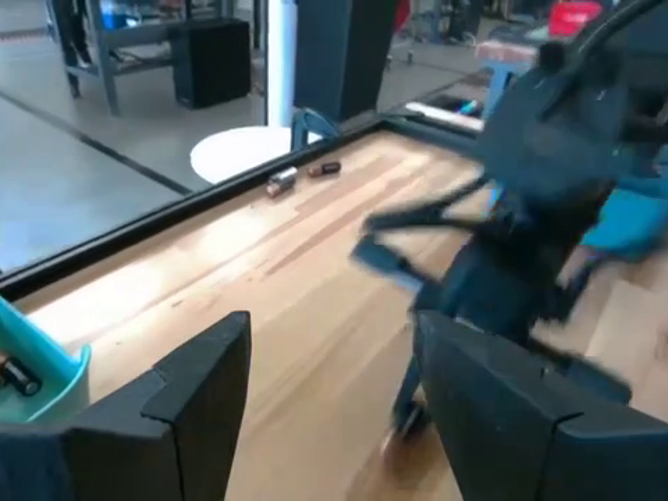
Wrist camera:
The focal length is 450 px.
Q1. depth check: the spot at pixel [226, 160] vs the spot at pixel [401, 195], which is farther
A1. The spot at pixel [226, 160].

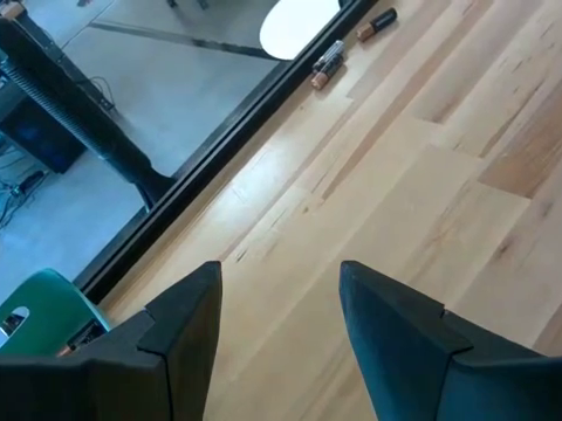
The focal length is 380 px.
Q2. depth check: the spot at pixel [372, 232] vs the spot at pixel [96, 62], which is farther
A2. The spot at pixel [96, 62].

